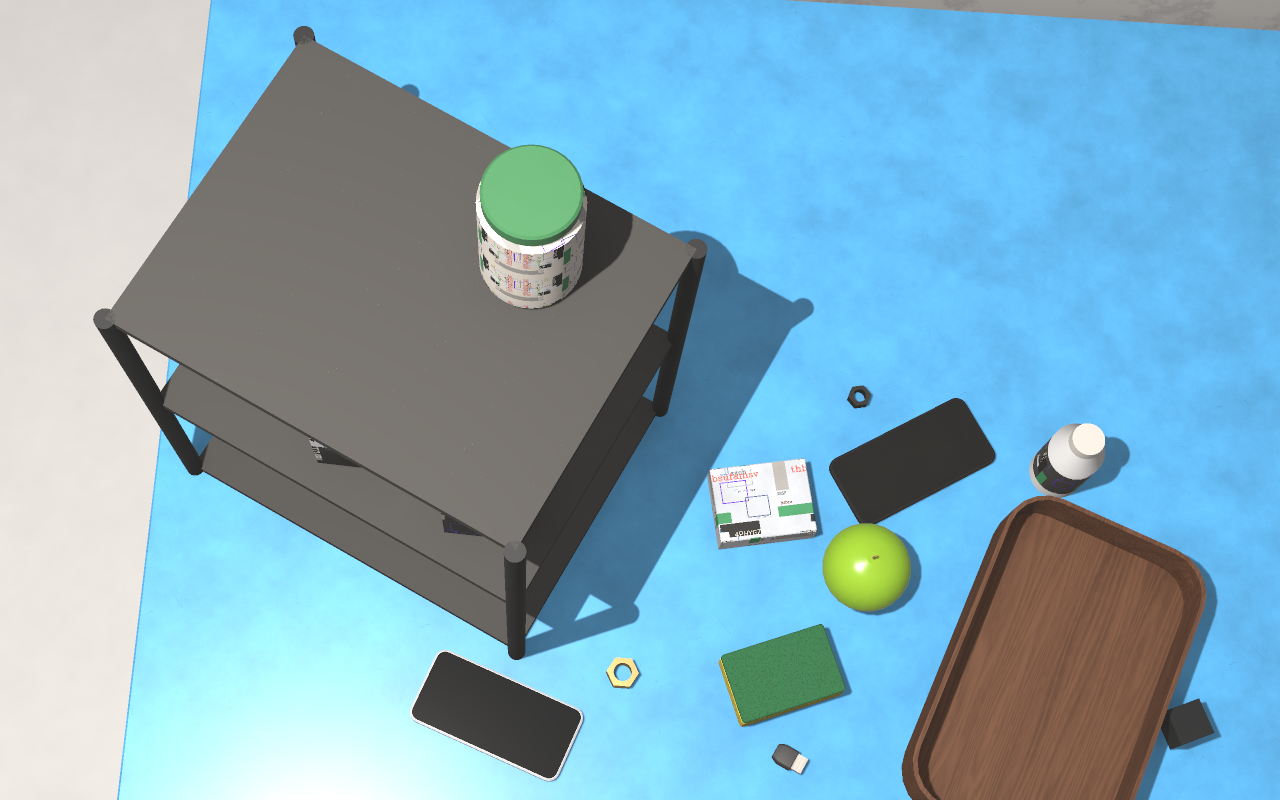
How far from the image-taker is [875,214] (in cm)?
190.4

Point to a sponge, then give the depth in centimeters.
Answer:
(781, 675), 172.9 centimeters

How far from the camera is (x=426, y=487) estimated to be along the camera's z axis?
1.372 m

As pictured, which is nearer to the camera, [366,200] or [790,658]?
[366,200]

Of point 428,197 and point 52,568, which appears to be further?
point 52,568

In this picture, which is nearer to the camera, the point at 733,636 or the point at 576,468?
the point at 576,468

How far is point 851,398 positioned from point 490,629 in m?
0.410

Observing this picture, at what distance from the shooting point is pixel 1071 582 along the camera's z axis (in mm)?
1799

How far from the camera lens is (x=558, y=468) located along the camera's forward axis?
1382 mm

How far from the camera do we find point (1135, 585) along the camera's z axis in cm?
180.1

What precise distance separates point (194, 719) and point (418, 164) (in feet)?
1.923

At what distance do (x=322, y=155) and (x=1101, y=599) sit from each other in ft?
2.779

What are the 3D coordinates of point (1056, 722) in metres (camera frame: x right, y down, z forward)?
(0.384, 0.297, 1.758)

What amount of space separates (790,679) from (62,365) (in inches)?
47.93

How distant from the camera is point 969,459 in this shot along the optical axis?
1.824m

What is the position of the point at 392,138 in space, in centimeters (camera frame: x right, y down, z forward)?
(-18.8, -19.9, 145.3)

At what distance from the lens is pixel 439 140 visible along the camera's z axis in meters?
1.454

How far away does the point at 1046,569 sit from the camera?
5.909 ft
